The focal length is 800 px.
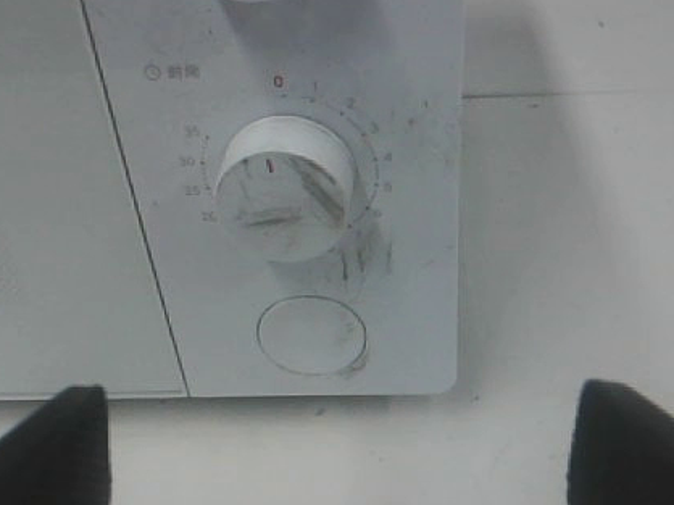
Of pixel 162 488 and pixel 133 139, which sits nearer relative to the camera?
pixel 133 139

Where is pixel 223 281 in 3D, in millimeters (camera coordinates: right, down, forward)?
(-35, 9, 250)

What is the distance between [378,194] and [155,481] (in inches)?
5.21

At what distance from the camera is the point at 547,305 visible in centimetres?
33.2

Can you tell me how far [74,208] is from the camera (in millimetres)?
237

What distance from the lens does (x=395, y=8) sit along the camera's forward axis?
7.57 inches

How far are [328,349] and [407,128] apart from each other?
87mm

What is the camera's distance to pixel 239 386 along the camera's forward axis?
28.0cm

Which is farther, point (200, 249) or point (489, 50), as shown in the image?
point (489, 50)

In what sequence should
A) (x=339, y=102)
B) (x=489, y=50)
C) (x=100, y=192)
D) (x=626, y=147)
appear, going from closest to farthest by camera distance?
(x=339, y=102) < (x=100, y=192) < (x=626, y=147) < (x=489, y=50)

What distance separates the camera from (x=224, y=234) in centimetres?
23.9

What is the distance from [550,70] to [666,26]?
0.103 meters

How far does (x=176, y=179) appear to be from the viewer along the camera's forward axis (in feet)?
0.746

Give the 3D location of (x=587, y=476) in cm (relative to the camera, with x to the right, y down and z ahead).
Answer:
(3.5, 3.2, 11.5)

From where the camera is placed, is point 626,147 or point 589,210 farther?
point 626,147

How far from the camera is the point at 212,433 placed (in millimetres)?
295

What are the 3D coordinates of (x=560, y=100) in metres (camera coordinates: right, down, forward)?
(0.131, -0.089, 0.471)

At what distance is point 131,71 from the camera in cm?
20.7

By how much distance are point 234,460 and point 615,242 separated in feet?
0.636

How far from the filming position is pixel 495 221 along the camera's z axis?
38.1cm

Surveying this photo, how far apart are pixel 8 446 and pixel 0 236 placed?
16.5 cm

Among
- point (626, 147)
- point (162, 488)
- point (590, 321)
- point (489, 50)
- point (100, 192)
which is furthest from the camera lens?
point (489, 50)

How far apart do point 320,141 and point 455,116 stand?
1.42 inches
